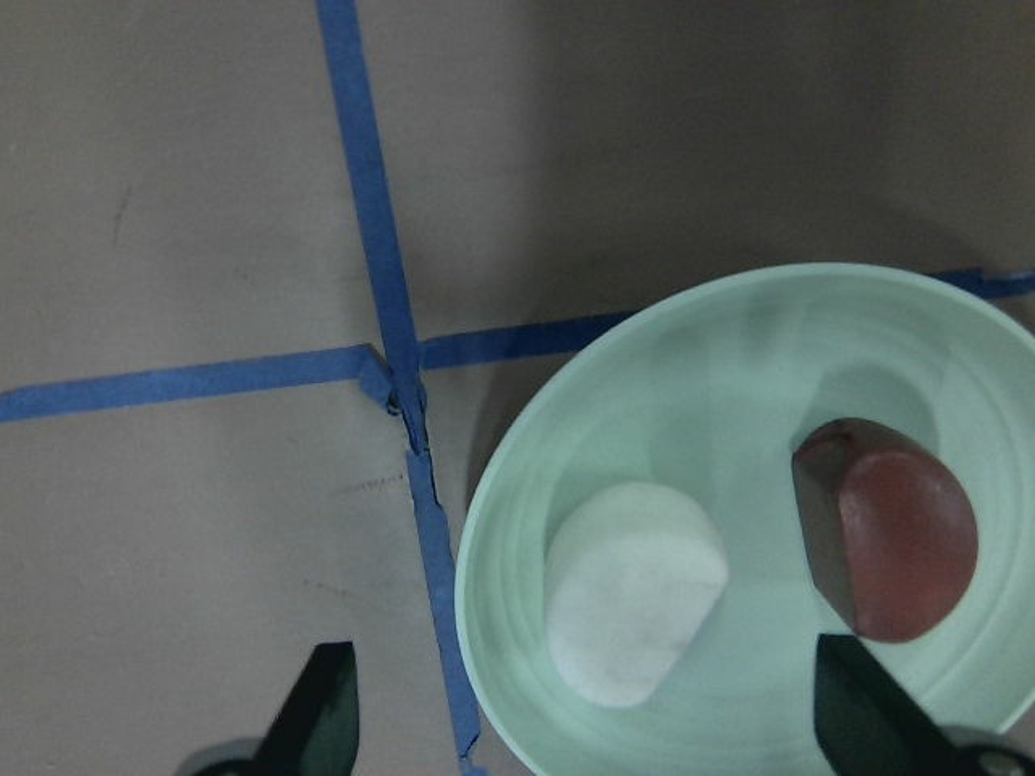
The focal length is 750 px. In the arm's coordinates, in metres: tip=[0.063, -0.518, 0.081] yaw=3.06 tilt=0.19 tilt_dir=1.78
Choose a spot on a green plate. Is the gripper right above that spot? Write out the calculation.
Green plate: at (696, 400)
Spot straight below the gripper: (549, 504)
Error right in the image ≈ 0.045 m
Error up in the image ≈ 0.033 m
Image right, in the arm's axes = (cos(yaw), sin(yaw)) = (cos(3.06), sin(3.06)) = (-0.997, 0.082)
Image up, in the arm's axes = (-sin(yaw), cos(yaw)) = (-0.082, -0.997)
Move = error right × image right + error up × image up = 0.045 × (-0.997, 0.082) + 0.033 × (-0.082, -0.997) = (-0.048, -0.029) m
Target = tip + move = (0.063, -0.518) + (-0.048, -0.029) = (0.015, -0.547) m
Distance to move = √((-0.048)² + (-0.029)²) = 0.056 m
Lined up (within 0.02 m)? 0.056 ≥ 0.02, so no
